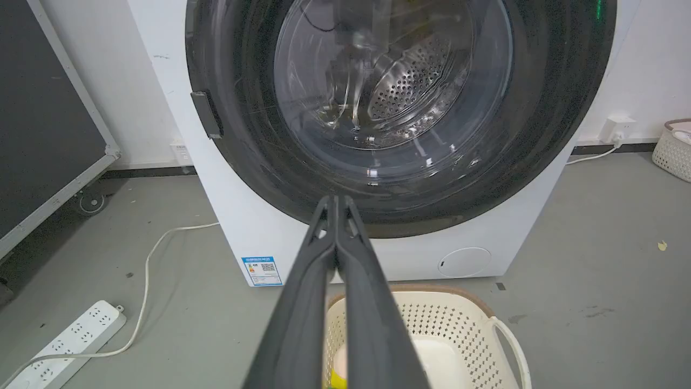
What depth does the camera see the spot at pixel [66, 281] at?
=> 71.6 cm
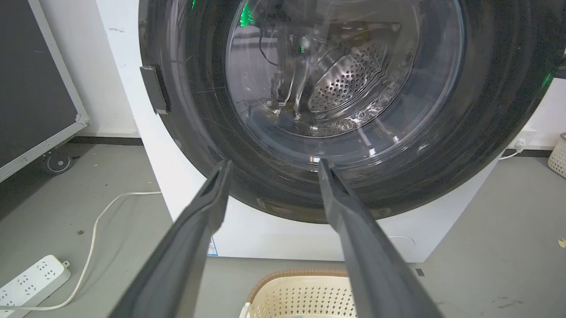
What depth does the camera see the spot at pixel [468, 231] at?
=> 64.8 cm
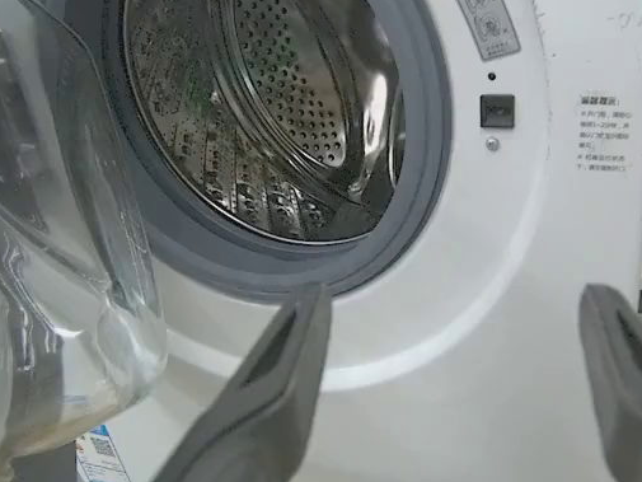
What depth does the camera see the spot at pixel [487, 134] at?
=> 40.0 cm
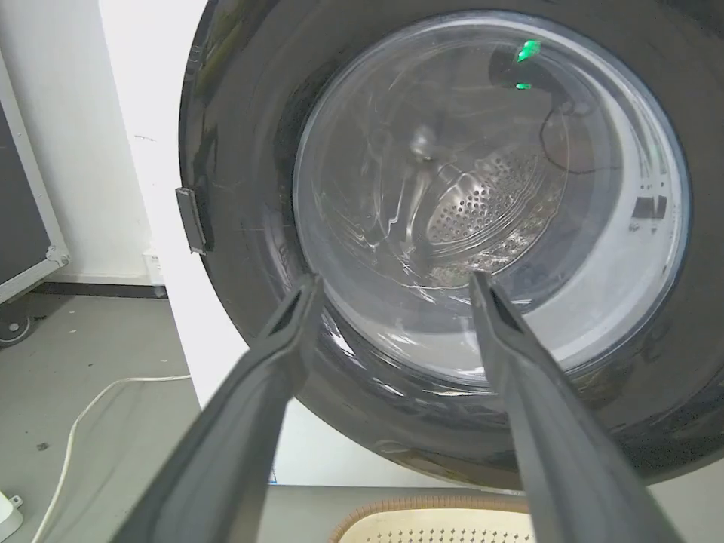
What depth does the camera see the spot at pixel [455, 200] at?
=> 39.0 cm
